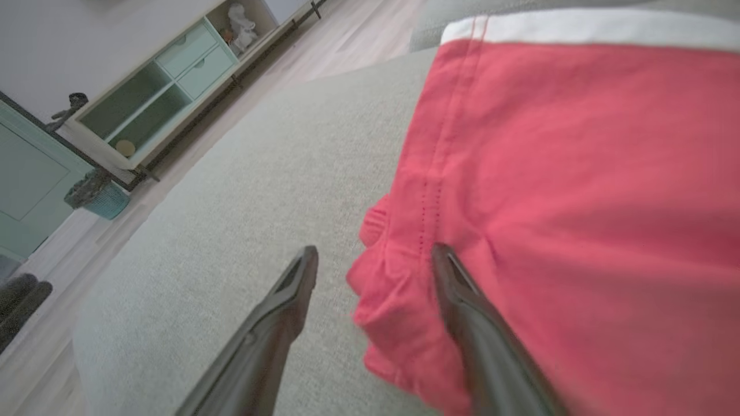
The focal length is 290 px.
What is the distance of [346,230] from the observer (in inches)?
6.75

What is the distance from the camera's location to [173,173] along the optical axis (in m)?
1.737

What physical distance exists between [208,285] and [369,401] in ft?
0.517

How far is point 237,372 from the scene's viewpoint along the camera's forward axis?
0.060 metres

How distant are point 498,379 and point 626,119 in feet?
0.268

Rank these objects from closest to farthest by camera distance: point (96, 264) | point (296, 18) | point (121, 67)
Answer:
point (96, 264)
point (121, 67)
point (296, 18)

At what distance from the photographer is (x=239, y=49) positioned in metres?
2.132

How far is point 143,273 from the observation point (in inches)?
11.28

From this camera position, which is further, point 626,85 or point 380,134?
point 380,134

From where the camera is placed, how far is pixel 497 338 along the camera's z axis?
6.8 centimetres

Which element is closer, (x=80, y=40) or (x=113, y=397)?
(x=113, y=397)

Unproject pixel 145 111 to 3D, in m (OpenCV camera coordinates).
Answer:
(-1.383, -0.738, 1.711)

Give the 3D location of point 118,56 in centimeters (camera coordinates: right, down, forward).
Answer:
(-152.5, -105.7, 164.4)

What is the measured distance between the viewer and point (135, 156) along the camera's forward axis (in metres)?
1.703

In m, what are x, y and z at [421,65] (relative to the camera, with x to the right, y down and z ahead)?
(0.048, -0.157, 0.268)

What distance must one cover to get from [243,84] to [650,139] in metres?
2.649

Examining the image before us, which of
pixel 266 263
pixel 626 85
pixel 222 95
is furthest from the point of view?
pixel 222 95

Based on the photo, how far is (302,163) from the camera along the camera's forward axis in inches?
9.65

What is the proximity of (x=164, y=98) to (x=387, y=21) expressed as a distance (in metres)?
1.453

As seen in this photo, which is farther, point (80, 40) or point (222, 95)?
point (222, 95)

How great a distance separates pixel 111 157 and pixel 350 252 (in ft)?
7.007

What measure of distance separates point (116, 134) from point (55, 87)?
0.376 meters

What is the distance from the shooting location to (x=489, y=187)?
0.314ft
